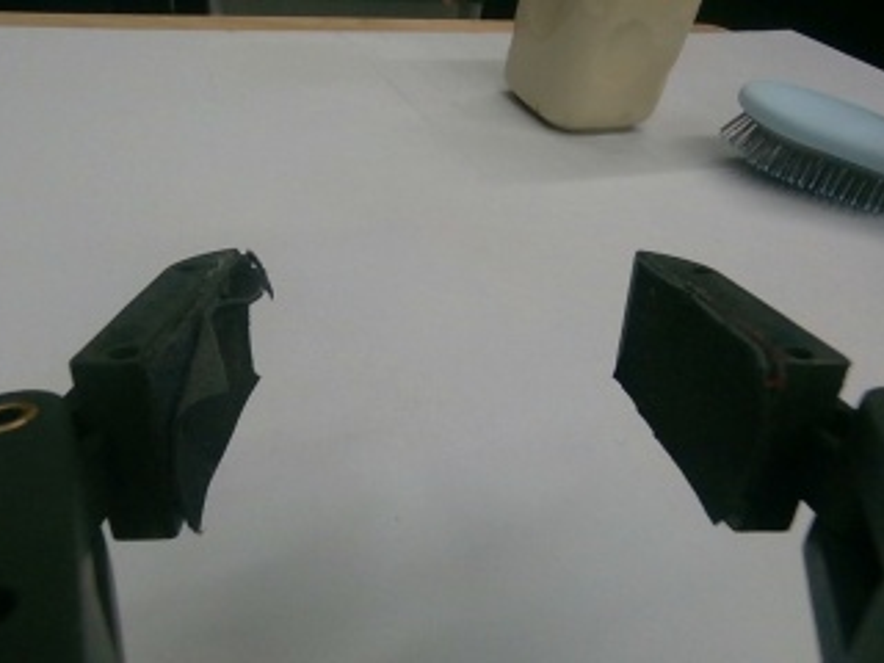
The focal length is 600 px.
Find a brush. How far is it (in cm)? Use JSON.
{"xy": [816, 142], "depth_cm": 30.6}
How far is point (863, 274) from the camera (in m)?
0.287
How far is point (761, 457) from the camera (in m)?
0.078
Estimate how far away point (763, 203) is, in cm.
33.0
